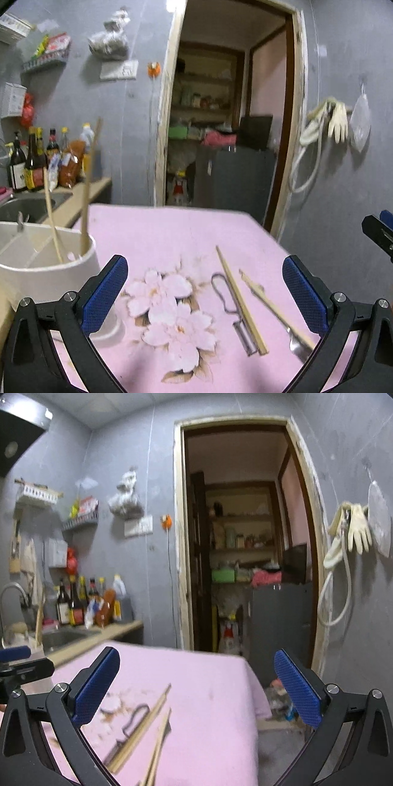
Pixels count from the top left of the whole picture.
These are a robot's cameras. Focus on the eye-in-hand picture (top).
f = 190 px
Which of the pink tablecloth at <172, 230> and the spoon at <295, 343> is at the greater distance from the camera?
It's the pink tablecloth.

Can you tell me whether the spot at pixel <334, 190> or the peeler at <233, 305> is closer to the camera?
That's the peeler at <233, 305>.

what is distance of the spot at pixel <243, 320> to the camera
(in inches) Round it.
Close to 8 inches.

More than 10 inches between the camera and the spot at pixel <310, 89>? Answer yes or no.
yes

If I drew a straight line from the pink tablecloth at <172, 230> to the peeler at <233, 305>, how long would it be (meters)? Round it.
0.22 meters

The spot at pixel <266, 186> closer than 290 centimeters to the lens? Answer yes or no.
yes

